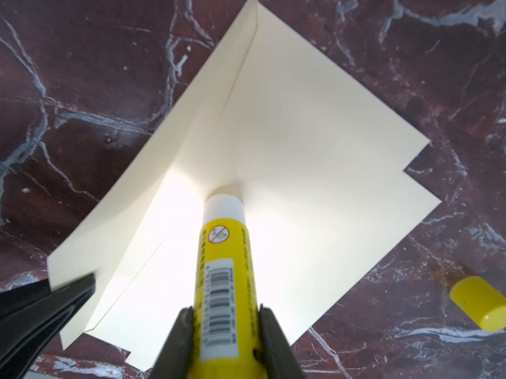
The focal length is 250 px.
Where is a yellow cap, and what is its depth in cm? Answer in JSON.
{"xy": [484, 304], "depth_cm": 17.1}
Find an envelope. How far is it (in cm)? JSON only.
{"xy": [297, 134], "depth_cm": 12.9}
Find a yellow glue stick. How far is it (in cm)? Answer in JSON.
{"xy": [223, 260], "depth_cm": 9.8}
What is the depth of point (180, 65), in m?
0.112
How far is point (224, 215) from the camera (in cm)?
12.1
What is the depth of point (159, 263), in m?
0.157
